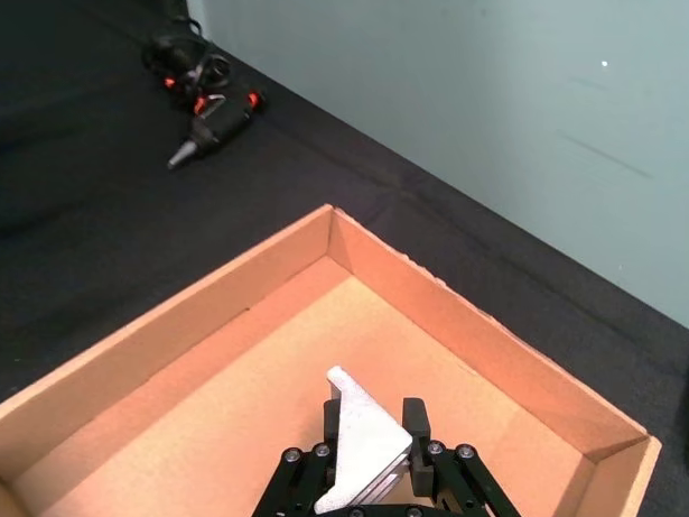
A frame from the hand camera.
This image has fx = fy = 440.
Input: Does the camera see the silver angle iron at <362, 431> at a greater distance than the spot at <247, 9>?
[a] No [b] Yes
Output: a
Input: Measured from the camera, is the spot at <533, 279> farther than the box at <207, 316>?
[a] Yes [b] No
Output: a
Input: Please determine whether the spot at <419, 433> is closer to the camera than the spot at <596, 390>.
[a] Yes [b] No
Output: a
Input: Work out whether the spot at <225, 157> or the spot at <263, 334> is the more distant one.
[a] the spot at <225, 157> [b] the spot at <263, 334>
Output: a
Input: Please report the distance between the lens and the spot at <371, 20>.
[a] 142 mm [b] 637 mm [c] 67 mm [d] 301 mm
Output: b
